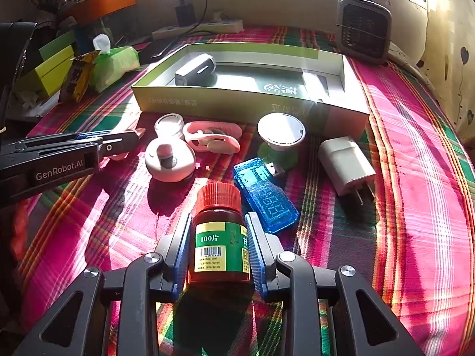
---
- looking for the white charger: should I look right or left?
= right
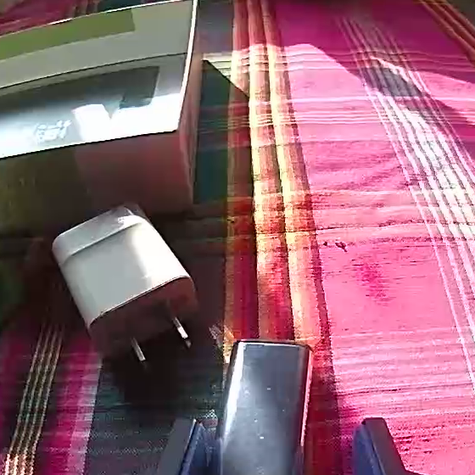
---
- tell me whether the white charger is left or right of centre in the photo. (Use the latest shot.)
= left
